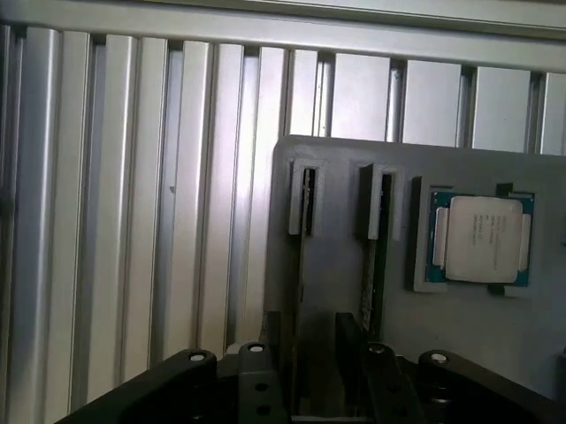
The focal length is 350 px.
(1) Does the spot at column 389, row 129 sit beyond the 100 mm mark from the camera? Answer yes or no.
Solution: Yes
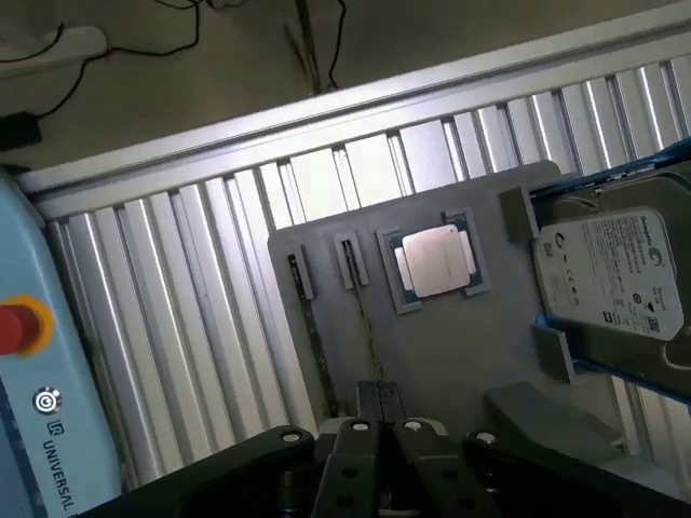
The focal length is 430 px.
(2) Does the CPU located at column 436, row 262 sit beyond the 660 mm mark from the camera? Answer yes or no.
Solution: No
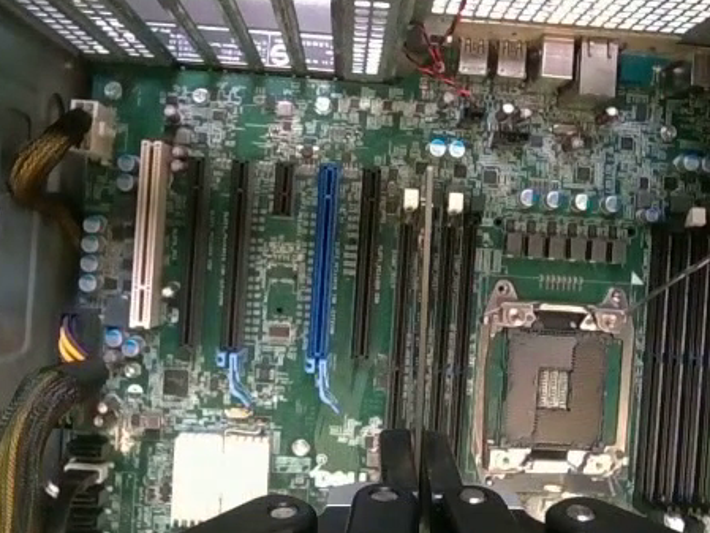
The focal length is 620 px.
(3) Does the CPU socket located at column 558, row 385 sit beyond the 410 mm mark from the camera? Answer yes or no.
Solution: No
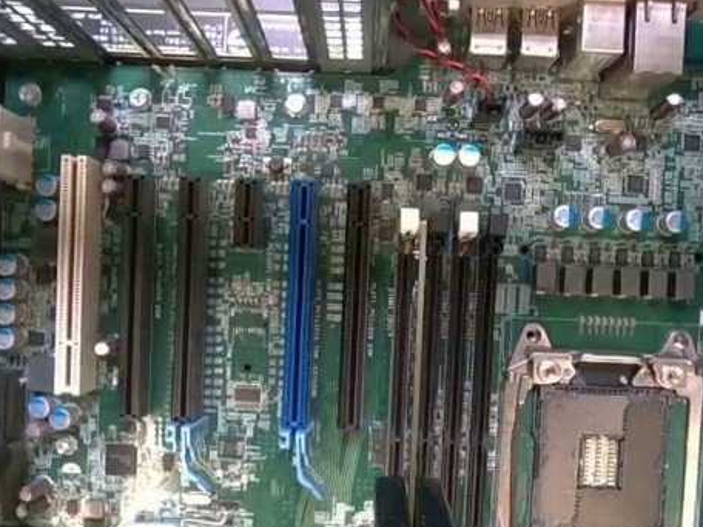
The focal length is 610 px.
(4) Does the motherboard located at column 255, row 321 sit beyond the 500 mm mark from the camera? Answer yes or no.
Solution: No
